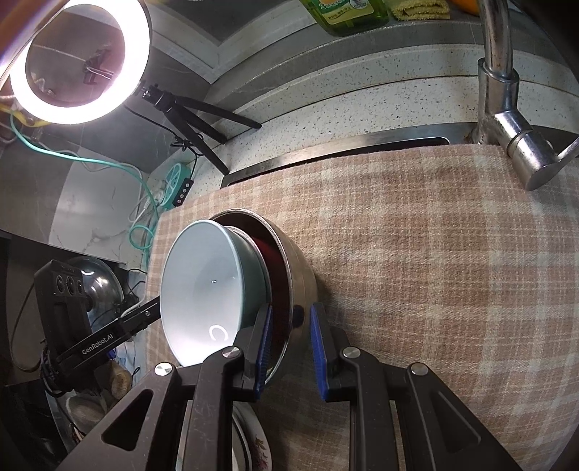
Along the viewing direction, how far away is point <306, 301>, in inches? The depth is 5.1 inches.
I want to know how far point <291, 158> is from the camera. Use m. Looks like 0.289 meters.
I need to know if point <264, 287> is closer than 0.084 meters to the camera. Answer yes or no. No
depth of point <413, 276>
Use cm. Maybe 14.8 centimeters.
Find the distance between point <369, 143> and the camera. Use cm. The depth is 22.4 centimeters.
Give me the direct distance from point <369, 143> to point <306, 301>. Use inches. Somewhere around 7.8 inches.
